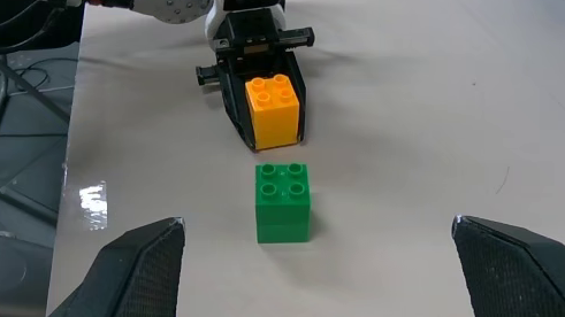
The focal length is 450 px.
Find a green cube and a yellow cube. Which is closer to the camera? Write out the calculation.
Green cube: at (283, 187), depth ≈ 24.0 cm
Yellow cube: at (273, 98), depth ≈ 28.7 cm
Compare the depths: 24.0 < 28.7
Closer to the camera: green cube
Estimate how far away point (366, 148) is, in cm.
30.0
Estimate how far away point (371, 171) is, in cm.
28.6
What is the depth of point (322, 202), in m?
0.269
